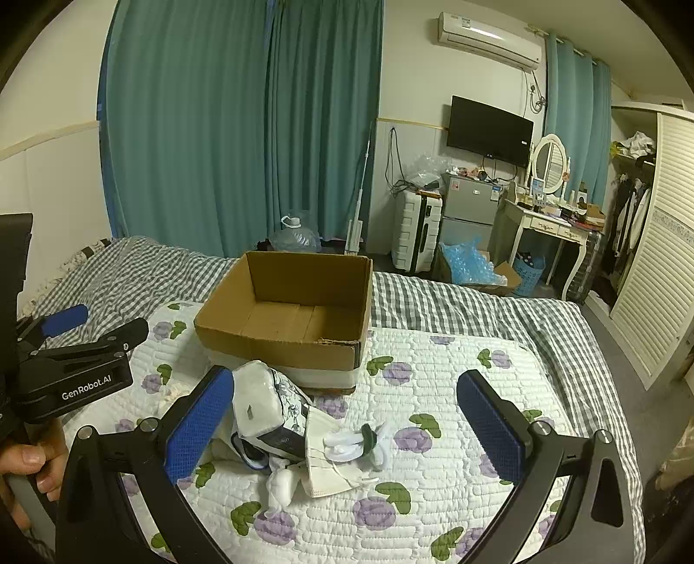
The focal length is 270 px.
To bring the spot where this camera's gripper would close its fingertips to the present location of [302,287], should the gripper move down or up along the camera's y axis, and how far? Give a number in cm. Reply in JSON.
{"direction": "up", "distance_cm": 4.3}

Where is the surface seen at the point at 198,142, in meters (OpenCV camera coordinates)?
(-0.832, -0.839, 1.176)

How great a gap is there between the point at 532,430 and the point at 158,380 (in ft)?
1.574

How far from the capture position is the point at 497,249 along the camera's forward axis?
1940 millimetres

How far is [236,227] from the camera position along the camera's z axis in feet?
5.938

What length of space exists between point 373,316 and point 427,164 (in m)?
1.663

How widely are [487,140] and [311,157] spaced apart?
1.448 meters

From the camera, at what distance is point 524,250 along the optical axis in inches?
76.09

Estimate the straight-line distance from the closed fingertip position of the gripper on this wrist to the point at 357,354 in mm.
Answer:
177

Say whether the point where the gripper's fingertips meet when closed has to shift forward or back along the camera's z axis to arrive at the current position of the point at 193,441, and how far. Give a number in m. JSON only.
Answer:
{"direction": "back", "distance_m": 0.060}

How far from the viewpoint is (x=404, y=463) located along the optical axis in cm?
27.0

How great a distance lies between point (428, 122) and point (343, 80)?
77.4 centimetres

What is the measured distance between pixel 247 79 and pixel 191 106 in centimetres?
68.4

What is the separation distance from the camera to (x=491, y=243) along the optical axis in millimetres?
1923

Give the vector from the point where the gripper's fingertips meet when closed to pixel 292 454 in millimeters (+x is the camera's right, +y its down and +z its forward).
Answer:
(-57, 134, 112)

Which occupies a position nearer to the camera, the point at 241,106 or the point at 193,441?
the point at 193,441

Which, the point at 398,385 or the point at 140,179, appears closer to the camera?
the point at 398,385

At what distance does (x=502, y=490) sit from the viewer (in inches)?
8.63

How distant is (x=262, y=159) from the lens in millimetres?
1970

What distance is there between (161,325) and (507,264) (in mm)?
1943

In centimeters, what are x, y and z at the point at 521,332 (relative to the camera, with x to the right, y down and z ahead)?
(38.5, 9.0, 49.3)

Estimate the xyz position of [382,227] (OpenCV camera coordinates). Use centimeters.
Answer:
(30.7, -54.3, 222.3)

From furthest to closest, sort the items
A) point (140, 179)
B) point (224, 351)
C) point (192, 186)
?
point (192, 186) → point (140, 179) → point (224, 351)

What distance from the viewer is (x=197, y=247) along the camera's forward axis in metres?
1.399

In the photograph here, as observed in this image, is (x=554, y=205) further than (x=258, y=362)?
Yes

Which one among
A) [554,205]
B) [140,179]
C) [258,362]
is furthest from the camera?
[554,205]

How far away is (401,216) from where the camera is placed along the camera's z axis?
1.803 m
